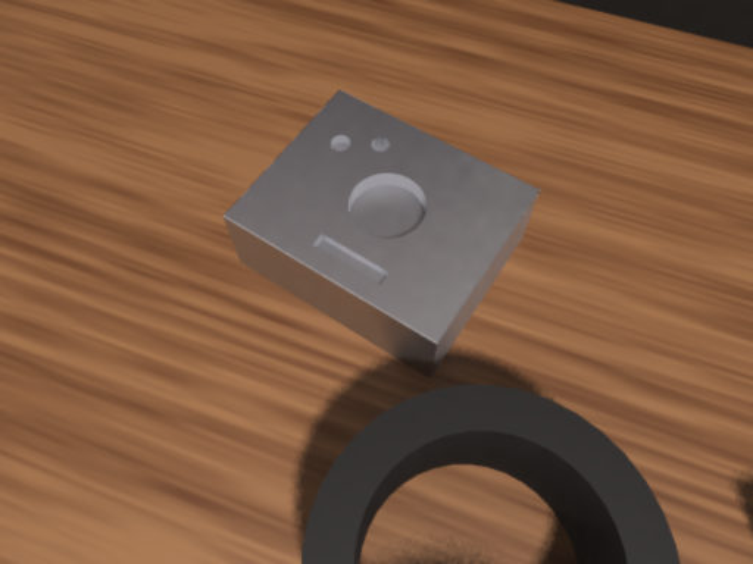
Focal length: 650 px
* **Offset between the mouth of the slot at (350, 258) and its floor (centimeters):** 0.4 centimetres
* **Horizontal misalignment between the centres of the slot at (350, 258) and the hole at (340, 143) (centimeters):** 5.4 centimetres
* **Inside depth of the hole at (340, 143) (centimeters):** 0.4 centimetres
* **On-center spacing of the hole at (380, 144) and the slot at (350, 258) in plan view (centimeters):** 5.5 centimetres
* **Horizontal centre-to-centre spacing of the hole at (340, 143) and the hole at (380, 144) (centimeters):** 1.6 centimetres
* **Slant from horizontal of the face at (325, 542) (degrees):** 0 deg
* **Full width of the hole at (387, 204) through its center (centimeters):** 3.0 centimetres
